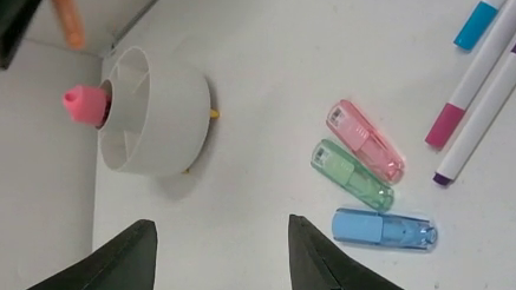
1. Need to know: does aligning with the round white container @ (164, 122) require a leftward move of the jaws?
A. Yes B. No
A. Yes
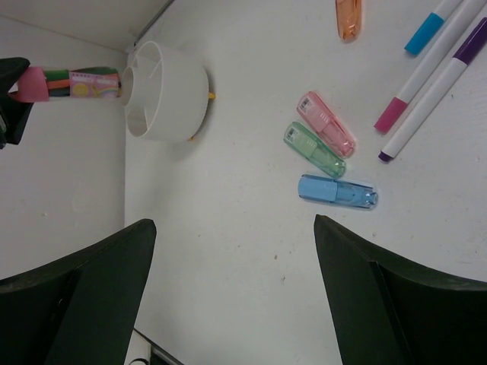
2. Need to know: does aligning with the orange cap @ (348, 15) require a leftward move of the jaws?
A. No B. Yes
A. No
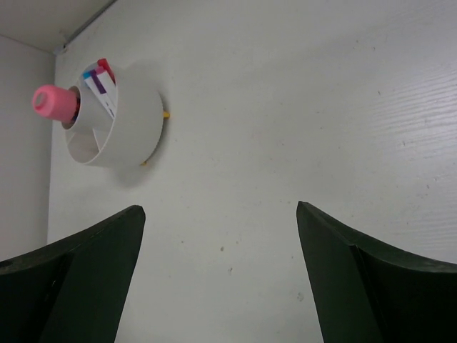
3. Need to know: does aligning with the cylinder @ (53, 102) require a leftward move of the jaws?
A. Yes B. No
A. Yes
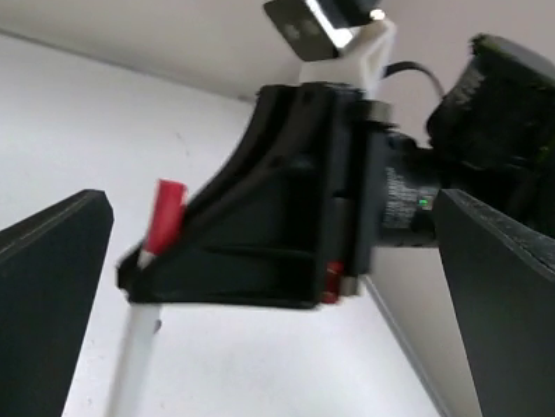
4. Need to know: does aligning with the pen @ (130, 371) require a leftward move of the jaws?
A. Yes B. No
A. Yes
